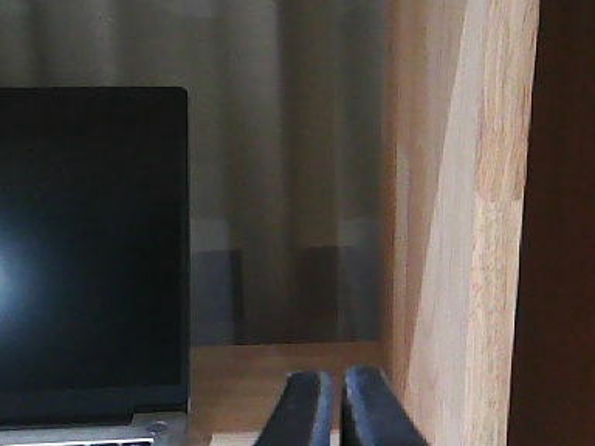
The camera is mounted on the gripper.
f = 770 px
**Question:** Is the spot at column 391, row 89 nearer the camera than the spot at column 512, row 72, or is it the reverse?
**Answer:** spot at column 512, row 72

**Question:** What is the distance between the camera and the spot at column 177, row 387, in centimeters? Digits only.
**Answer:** 49.7

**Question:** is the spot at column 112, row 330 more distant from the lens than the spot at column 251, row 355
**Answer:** No.

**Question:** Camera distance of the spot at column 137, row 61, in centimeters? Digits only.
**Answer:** 63.4

